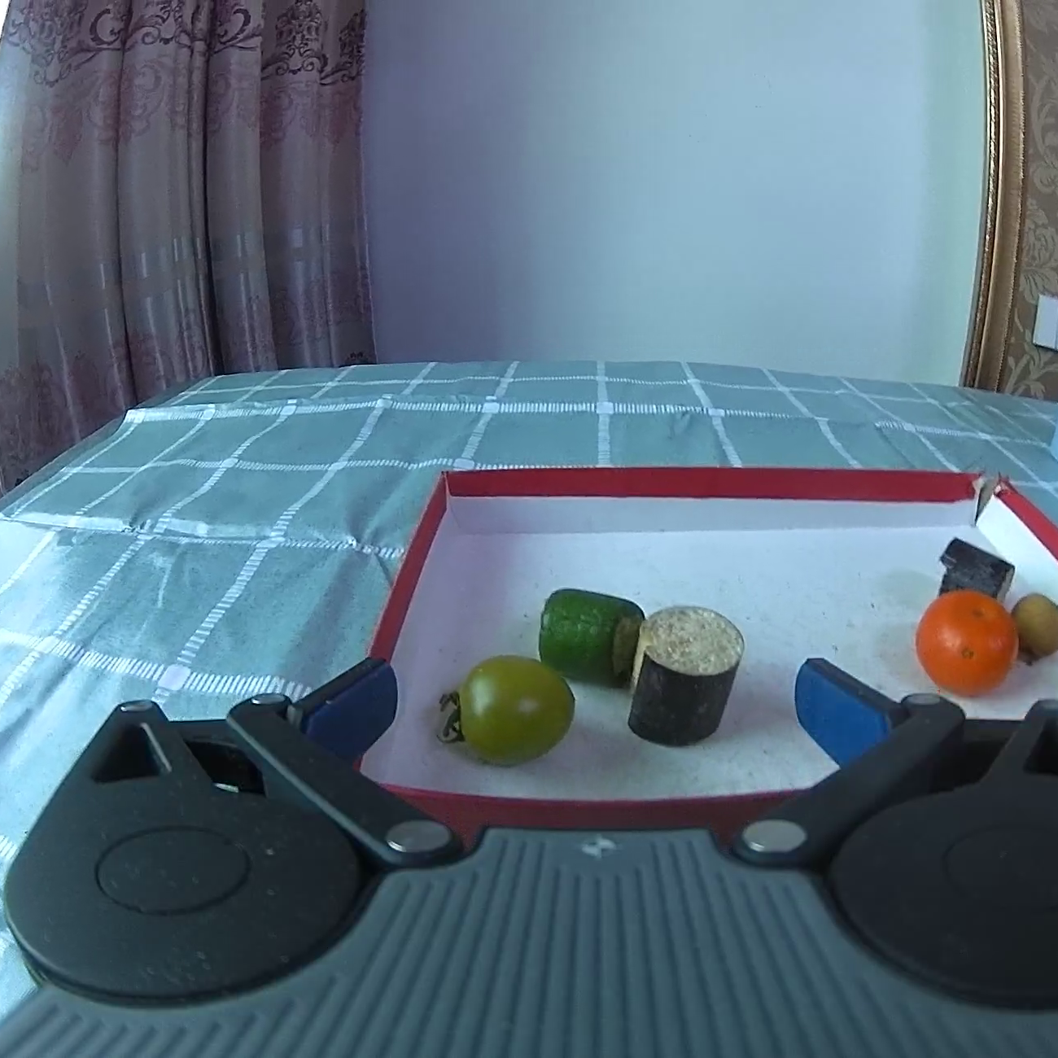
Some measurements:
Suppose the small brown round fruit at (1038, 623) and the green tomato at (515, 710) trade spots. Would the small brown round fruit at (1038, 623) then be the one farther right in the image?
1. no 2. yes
1. no
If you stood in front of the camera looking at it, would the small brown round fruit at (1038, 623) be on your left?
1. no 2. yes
2. yes
